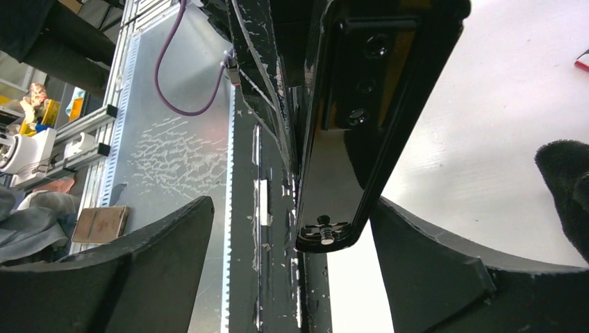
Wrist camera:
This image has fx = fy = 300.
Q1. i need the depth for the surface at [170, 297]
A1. 98 mm

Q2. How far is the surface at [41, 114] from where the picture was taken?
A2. 2596 mm

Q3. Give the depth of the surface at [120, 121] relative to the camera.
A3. 736 mm

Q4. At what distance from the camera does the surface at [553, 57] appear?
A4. 320 mm

